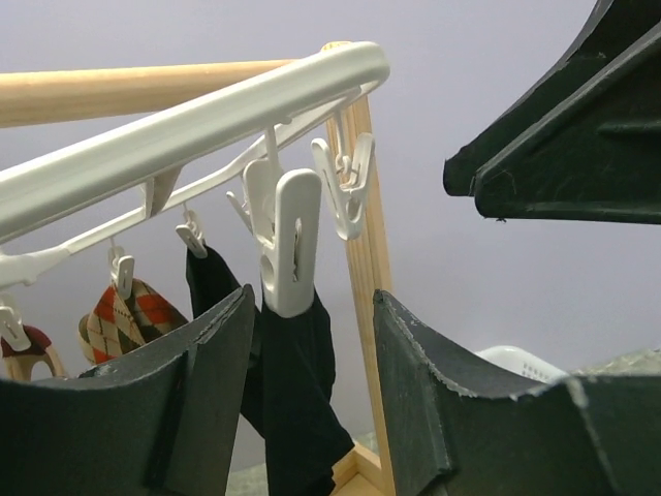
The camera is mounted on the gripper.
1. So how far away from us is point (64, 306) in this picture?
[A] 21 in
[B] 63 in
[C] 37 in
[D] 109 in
[A] 21 in
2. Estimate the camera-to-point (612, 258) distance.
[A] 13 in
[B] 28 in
[B] 28 in
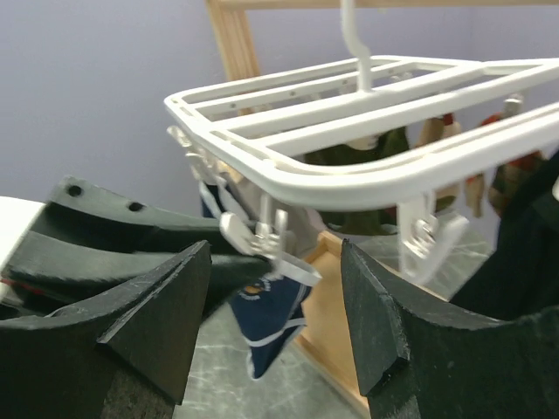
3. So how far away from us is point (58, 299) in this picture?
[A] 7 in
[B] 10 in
[A] 7 in
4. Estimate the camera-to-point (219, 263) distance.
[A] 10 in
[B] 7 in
[B] 7 in
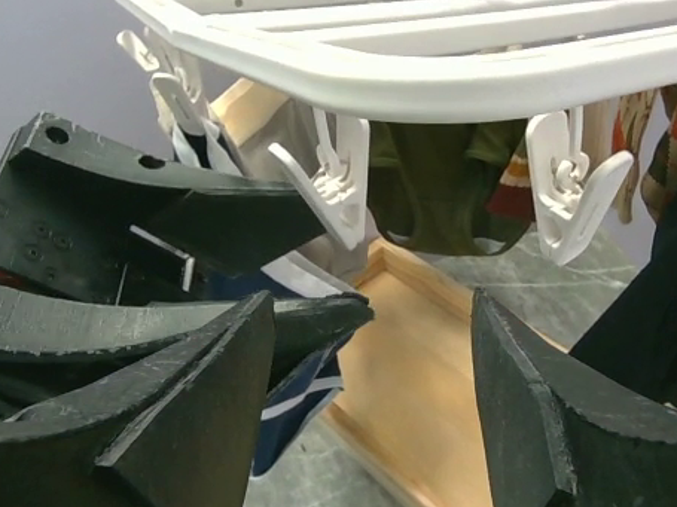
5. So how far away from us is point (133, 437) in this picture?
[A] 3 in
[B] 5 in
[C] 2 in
[A] 3 in
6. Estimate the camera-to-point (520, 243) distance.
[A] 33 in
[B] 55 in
[A] 33 in
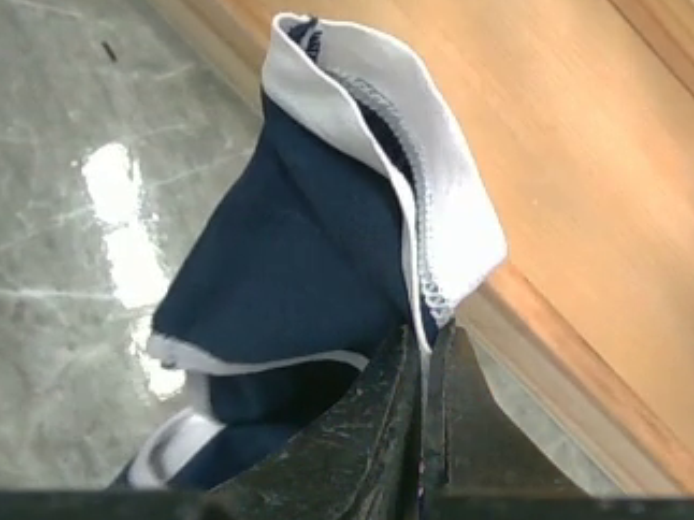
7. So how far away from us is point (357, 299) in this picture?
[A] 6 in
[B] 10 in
[A] 6 in
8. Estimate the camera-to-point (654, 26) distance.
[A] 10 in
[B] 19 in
[B] 19 in
